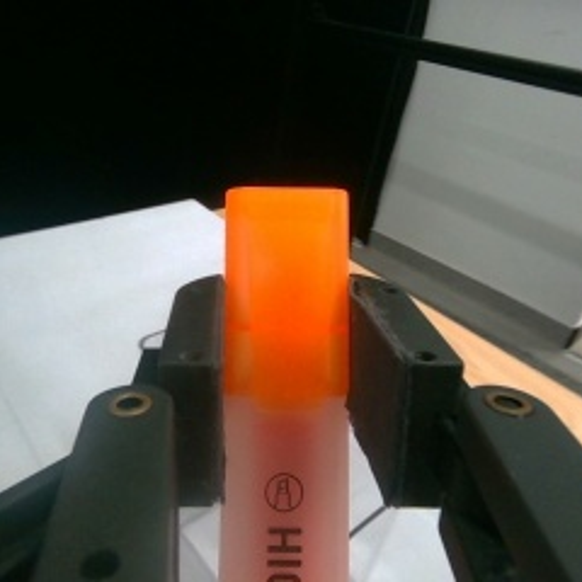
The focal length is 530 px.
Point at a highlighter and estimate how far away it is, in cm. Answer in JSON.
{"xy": [284, 362], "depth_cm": 9.6}
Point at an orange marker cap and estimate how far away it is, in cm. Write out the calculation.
Pixel: (287, 241)
Edges: (226, 297), (345, 297)
Size in pixels = 345 - 226 = 119 px
Actual size ~ 2.2 cm
Depth = focal length * actual size / size in pixels = 530 * 2.2 / 119 = 9.8 cm
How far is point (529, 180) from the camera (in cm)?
150.7
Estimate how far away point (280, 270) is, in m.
0.097
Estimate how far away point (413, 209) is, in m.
1.830
